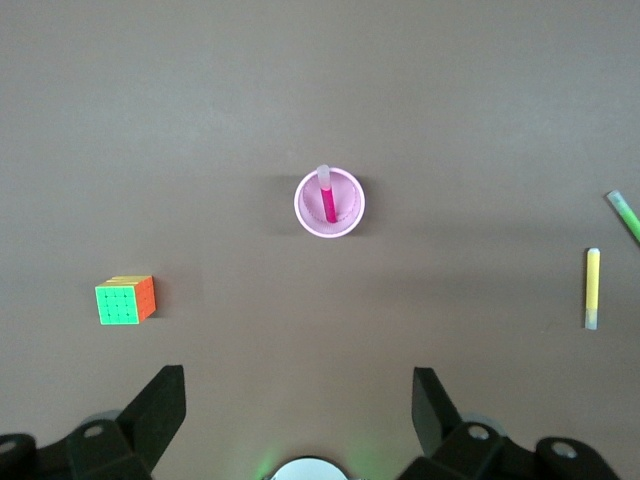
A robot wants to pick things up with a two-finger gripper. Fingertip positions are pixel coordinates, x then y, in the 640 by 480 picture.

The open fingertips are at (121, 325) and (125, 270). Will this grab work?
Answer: Yes

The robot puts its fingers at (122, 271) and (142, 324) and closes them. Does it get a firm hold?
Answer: Yes

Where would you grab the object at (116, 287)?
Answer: [[124, 270], [133, 325]]

